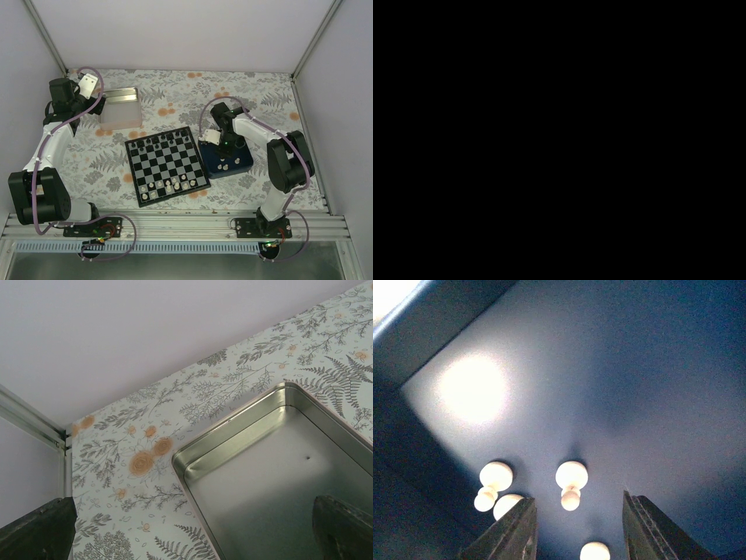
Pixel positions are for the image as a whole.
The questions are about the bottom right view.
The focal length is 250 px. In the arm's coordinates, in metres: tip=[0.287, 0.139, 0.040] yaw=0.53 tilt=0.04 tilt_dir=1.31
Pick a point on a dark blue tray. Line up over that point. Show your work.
Dark blue tray: at (693, 396)
Going straight down, the gripper lands at: (584, 467)
Gap right in the image ≈ 0.049 m
Gap up in the image ≈ 0.034 m
Image right, in the arm's axes = (cos(yaw), sin(yaw)) = (cos(0.53), sin(0.53)) = (0.863, 0.506)
Image up, in the arm's axes = (-sin(yaw), cos(yaw)) = (-0.506, 0.863)
Move = gap right × image right + gap up × image up = 0.049 × (0.863, 0.506) + 0.034 × (-0.506, 0.863) = (0.025, 0.054) m
Target = tip + move = (0.287, 0.139) + (0.025, 0.054) = (0.312, 0.193) m
Length of the move = √(0.025² + 0.054²) = 0.060 m
Lined up before moving (within 0.02 m)? 0.060 ≥ 0.02, so no
